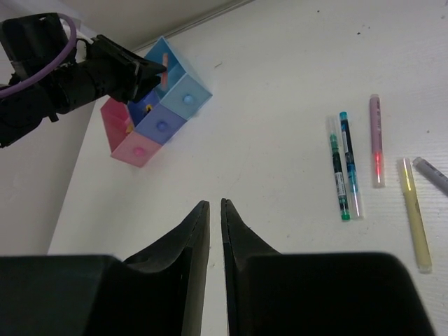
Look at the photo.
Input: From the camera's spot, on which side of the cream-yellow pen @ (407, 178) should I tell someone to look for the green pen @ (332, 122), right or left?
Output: left
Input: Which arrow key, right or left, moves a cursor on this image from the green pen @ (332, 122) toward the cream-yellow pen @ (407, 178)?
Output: right
